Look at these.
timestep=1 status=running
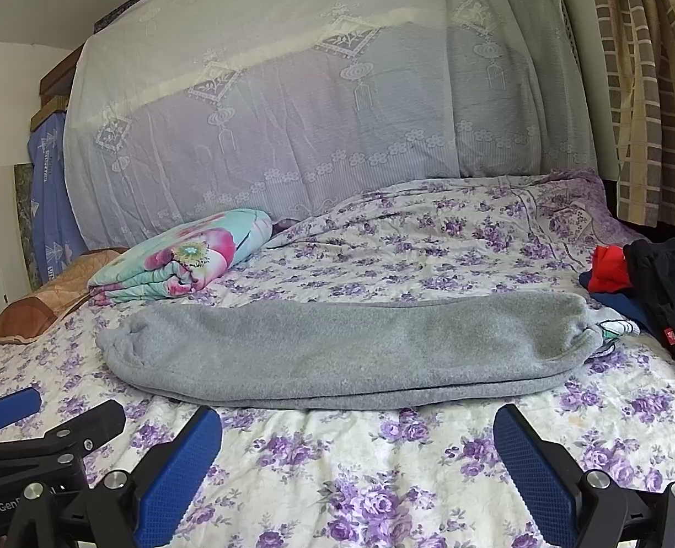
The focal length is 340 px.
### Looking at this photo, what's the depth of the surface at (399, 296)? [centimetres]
54.8 centimetres

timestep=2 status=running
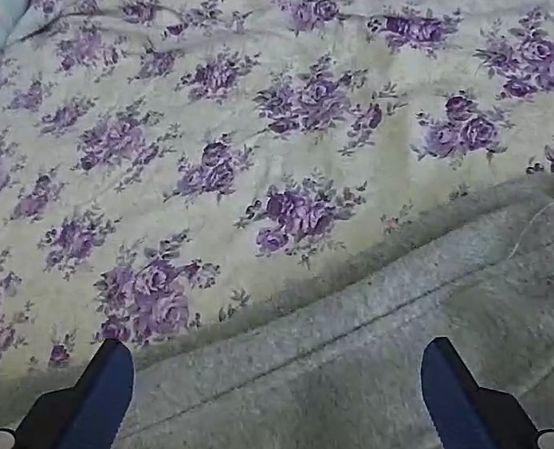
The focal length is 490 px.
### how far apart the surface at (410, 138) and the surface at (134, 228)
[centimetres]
17.6 centimetres

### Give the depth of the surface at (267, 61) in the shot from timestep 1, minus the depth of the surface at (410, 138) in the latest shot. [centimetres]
64.2 centimetres

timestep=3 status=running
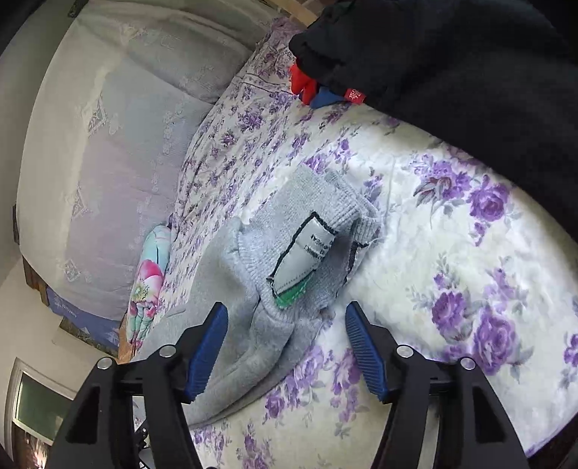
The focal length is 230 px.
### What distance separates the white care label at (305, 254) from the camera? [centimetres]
10.5 centimetres

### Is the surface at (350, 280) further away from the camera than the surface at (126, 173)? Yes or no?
no

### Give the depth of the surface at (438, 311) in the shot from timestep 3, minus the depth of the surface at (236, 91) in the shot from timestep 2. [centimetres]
-27.7 centimetres

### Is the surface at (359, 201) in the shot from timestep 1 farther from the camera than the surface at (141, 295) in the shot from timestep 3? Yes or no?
yes

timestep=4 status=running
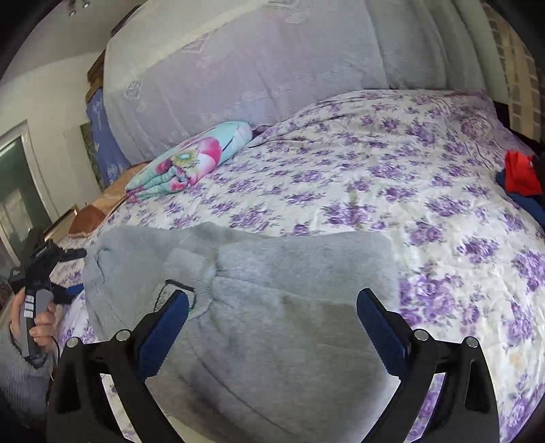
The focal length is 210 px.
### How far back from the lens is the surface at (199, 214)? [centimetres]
40.8 centimetres

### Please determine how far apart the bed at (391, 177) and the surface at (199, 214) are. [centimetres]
37.6 centimetres

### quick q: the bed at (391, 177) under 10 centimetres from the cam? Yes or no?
no

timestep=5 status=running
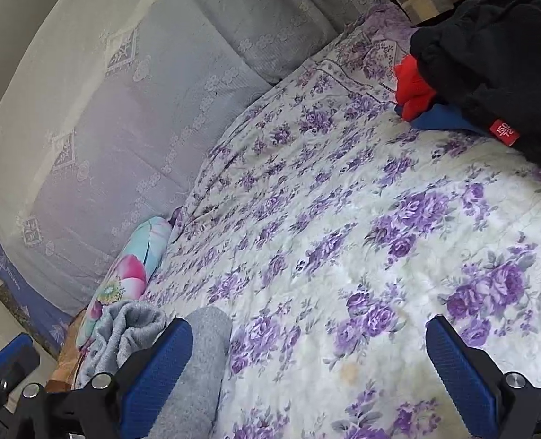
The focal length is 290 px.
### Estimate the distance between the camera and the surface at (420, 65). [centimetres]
23.8 centimetres

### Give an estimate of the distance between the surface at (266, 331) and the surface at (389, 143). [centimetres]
24.0 centimetres

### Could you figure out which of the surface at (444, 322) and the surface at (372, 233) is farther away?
the surface at (372, 233)

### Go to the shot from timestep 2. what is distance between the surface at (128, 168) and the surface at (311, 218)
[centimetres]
15.2 centimetres

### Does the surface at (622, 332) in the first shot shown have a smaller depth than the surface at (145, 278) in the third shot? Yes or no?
yes

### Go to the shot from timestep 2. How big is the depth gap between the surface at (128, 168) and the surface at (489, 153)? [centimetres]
9.8 centimetres

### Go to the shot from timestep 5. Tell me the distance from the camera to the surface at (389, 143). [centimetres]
30.7 centimetres

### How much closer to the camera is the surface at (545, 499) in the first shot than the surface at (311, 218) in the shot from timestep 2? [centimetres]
20.2 centimetres

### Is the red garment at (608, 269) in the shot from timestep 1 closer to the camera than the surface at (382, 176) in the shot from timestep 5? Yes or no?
no

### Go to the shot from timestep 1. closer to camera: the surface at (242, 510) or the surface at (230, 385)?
the surface at (242, 510)

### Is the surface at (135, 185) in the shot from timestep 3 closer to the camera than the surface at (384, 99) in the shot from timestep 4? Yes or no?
no

